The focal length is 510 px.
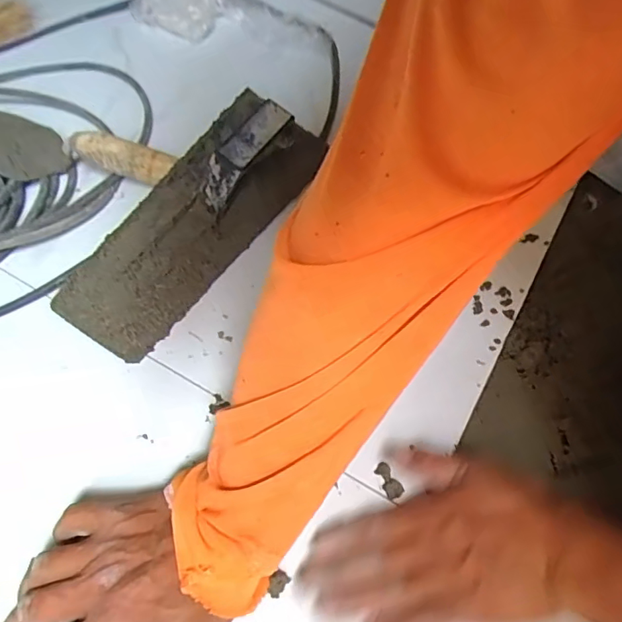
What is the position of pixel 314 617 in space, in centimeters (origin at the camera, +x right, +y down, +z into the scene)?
(0.2, 18.5, 30.9)

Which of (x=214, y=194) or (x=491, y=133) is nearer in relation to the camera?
(x=491, y=133)

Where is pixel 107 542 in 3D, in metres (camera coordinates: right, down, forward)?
(-0.117, 0.133, 0.294)

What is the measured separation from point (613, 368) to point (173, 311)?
0.371 meters

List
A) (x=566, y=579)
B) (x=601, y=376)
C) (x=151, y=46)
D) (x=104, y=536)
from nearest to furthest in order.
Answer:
(x=566, y=579), (x=104, y=536), (x=601, y=376), (x=151, y=46)

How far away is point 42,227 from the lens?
470 mm

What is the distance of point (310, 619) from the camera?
30.9 centimetres

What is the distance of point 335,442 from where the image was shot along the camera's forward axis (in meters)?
0.256

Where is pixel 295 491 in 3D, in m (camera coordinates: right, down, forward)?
(-0.008, 0.093, 0.265)

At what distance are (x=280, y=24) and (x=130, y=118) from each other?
24.4 cm

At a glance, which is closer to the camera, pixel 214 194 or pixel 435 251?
pixel 435 251

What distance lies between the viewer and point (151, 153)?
0.490m

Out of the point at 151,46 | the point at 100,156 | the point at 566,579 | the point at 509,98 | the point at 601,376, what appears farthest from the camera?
the point at 151,46

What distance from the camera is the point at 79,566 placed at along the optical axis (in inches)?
11.45

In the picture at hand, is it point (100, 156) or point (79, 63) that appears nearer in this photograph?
point (100, 156)

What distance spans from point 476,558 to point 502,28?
0.277 meters

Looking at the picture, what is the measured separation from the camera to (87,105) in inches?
26.29

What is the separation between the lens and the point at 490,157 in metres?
0.176

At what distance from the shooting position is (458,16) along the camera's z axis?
158mm

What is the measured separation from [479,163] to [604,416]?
12.29 inches

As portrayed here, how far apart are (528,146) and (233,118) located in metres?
0.403

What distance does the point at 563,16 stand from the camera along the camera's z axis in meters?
0.146

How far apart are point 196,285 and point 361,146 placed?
27.8 centimetres
